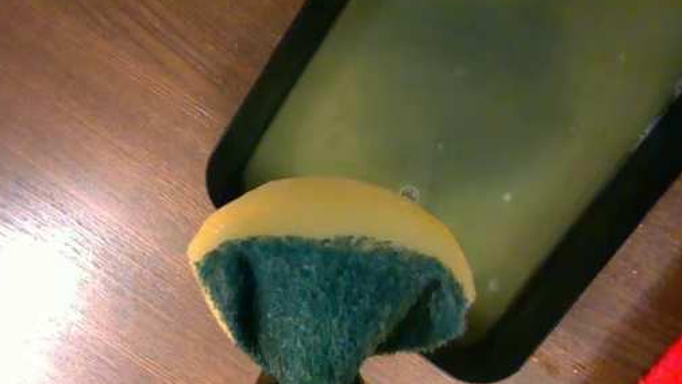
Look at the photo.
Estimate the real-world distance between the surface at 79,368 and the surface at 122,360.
About 3.3 cm.

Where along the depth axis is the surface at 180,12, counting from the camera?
26.0 cm.

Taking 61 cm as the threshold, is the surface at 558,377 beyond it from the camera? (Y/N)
N

